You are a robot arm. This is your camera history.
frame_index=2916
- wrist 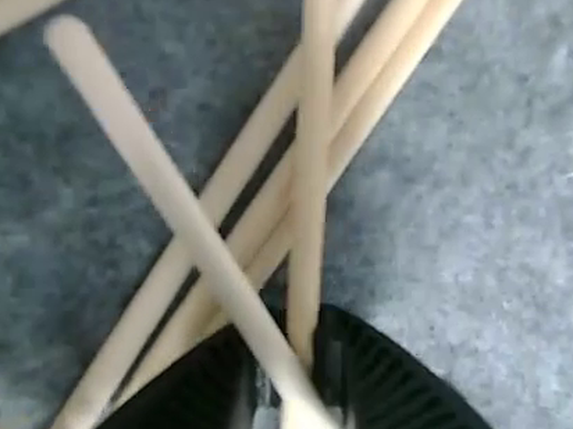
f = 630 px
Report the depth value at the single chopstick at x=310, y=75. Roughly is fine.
11 centimeters
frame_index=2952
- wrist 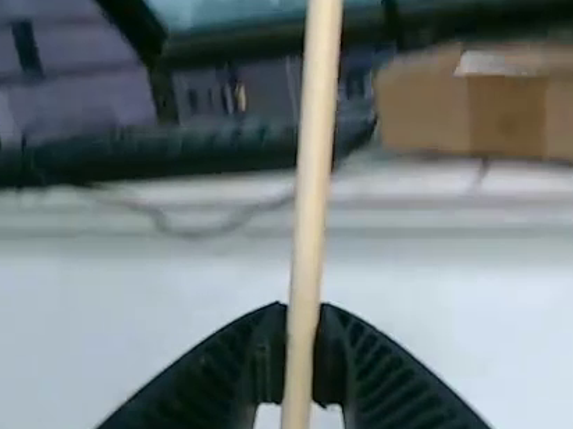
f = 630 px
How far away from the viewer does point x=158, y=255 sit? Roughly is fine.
48 centimeters
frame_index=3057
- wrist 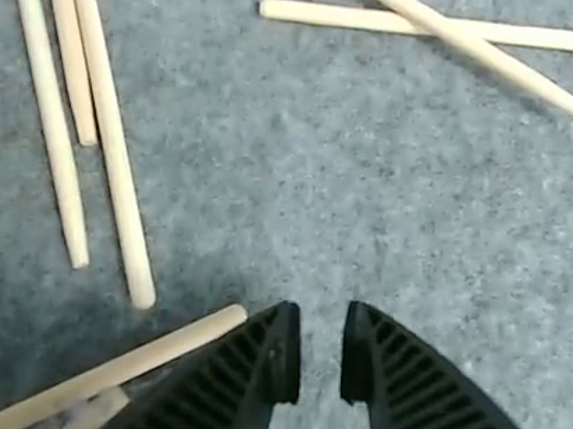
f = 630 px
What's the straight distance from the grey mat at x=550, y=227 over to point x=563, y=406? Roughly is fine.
5 centimeters
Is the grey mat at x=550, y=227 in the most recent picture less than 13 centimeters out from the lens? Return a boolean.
false
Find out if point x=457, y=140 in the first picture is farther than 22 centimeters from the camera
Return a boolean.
false
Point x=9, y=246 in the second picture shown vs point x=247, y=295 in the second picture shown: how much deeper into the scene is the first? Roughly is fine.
9 centimeters
